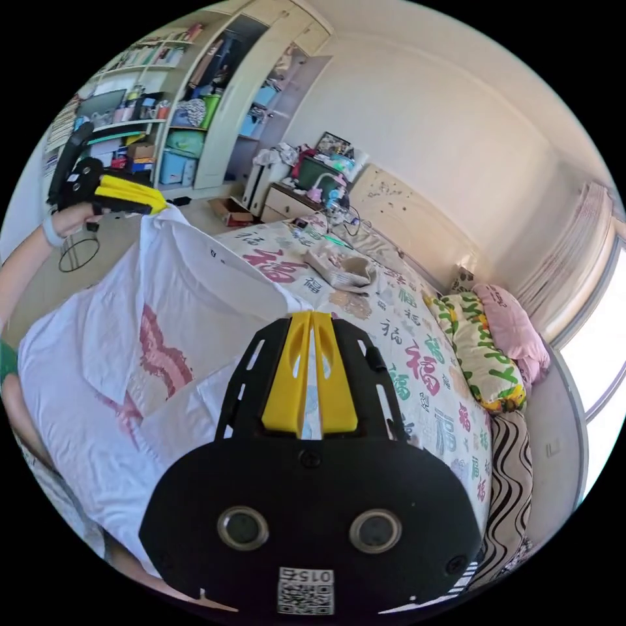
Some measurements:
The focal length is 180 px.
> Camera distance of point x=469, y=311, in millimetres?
1136 millimetres
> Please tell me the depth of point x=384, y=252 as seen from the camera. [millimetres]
1337 millimetres
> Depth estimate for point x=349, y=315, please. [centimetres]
67 centimetres
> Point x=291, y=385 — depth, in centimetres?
7 centimetres
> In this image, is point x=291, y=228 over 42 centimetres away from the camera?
yes
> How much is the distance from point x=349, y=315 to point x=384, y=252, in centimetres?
94 centimetres
